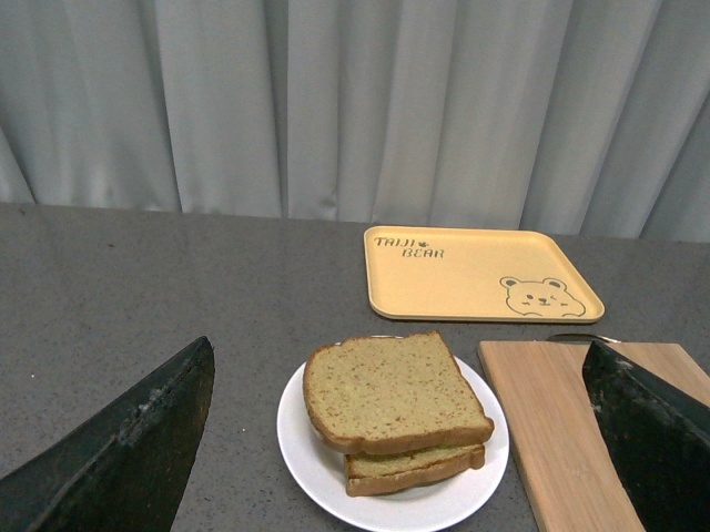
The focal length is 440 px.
Test item: indicate whether the plate seen at (425, 509) is located left or right of the gripper.
a: right
b: left
a
In this wrist-cam shot, should you move up or down to point straight at the plate seen at (425, 509)?
a: up
b: down
b
What's the depth of the plate seen at (425, 509) in this frame?
a: 50.1 centimetres
b: 77.9 centimetres
c: 32.2 centimetres
c
